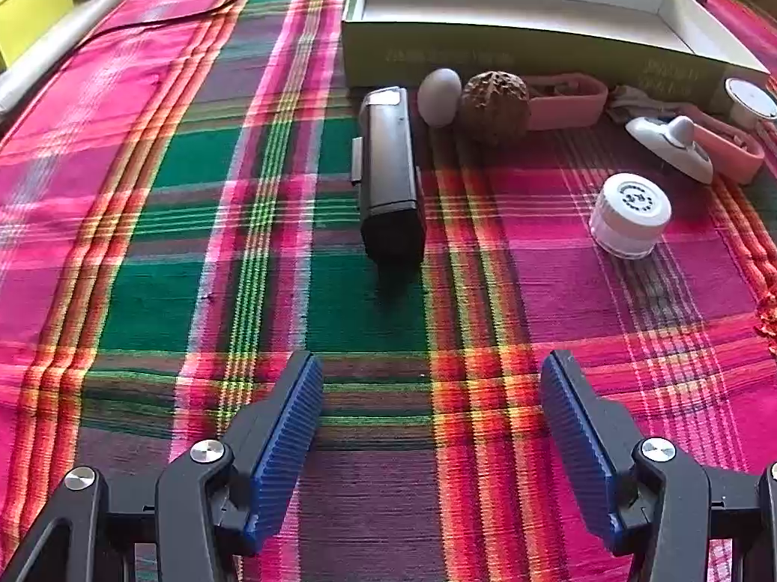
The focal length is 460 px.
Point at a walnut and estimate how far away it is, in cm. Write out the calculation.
Pixel: (494, 105)
Opposite edges: (460, 101), (529, 114)
Apparent size = √((529 − 460)² + (114 − 101)²) = 70 px
True size ≈ 2.8 cm
Depth = focal length × true size / apparent size = 460 × 2.8 / 70 = 18.4 cm
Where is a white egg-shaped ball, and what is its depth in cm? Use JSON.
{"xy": [440, 89], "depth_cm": 18.1}
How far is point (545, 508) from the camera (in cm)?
10.3
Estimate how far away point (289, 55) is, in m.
0.240
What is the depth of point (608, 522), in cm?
6.3
